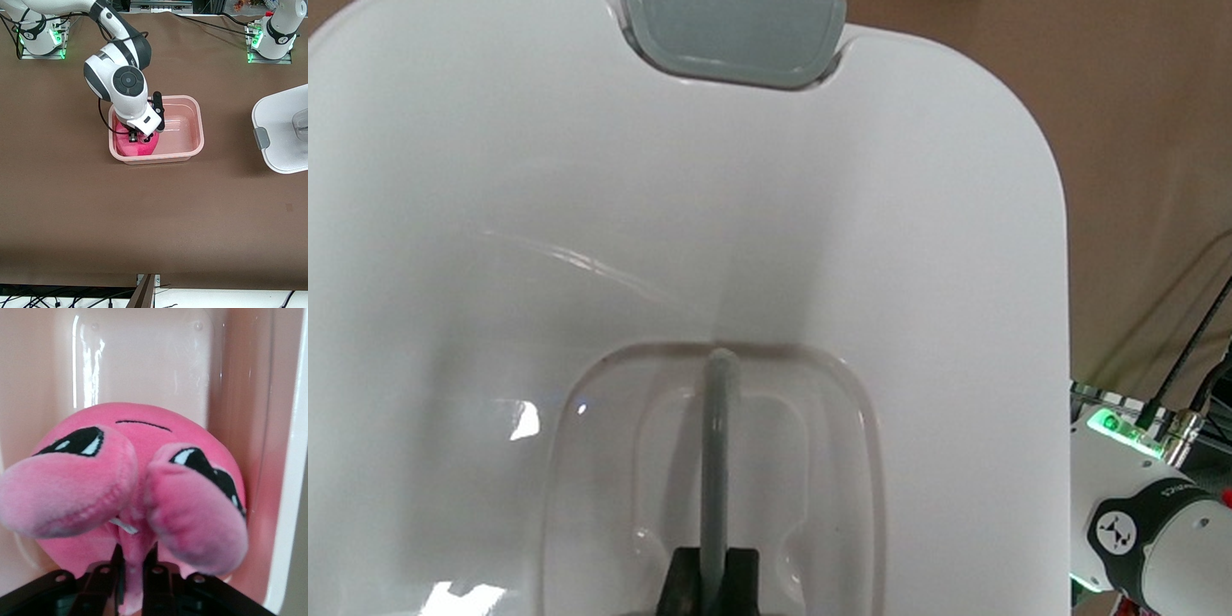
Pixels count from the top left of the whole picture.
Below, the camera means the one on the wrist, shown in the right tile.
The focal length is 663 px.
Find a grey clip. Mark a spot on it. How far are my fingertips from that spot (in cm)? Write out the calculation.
Where the fingertips would meet: at (713, 588), depth ≈ 16.4 cm
Grey clip: at (735, 24), depth ≈ 16.8 cm
Forward = object depth − fingertip depth = 16.8 − 16.4 = 0.4 cm
Right of the fingertips ≈ 0.5 cm
Down from the fingertips ≈ -14.2 cm
Straight-line distance = √(forward² + right² + down²) = √(0.4² + 0.5² + (-14.2)²) = 14.2 cm
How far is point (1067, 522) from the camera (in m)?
0.193
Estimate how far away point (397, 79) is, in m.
0.155
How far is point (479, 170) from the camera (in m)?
0.170
